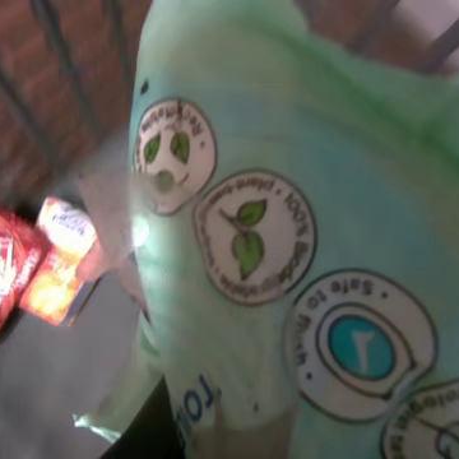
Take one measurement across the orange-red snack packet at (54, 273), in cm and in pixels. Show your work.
Actual size ≈ 8.2 cm
Edge pixels: (43, 319), (72, 205)
Apparent size = √((72 - 43)² + (319 - 205)²) = 118 px
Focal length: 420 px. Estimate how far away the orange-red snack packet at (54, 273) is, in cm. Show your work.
Distance = focal length × actual size / apparent size = 420 × 8.2 / 118 = 29.2 cm
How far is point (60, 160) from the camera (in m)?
0.293
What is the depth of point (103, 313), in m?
0.312
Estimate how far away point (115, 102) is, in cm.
29.1
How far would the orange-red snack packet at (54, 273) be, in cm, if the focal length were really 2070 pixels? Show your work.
Distance = focal length × actual size / apparent size = 2070 × 8.2 / 118 = 143.8 cm
